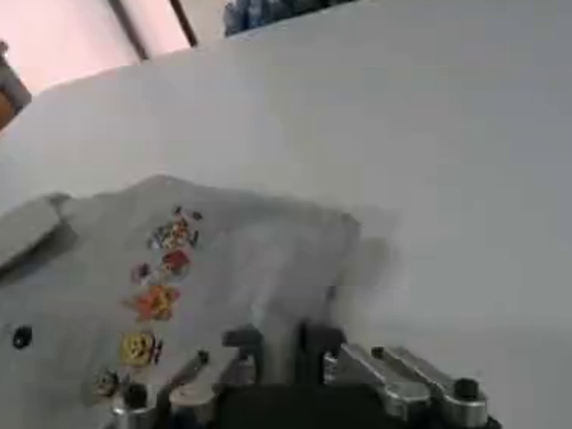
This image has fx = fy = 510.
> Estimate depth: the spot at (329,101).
400 millimeters from the camera.
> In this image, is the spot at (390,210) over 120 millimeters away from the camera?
yep
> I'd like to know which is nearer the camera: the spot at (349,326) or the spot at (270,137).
Pretty sure it's the spot at (349,326).
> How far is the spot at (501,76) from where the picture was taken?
Depth: 344 millimeters.
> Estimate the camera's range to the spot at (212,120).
Roughly 444 millimeters from the viewpoint.
